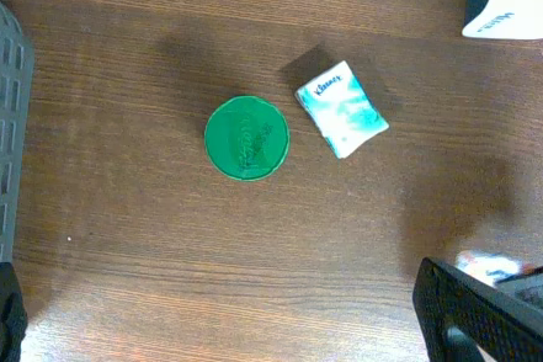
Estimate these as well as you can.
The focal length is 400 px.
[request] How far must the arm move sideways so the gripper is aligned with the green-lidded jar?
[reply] right 2.2 centimeters
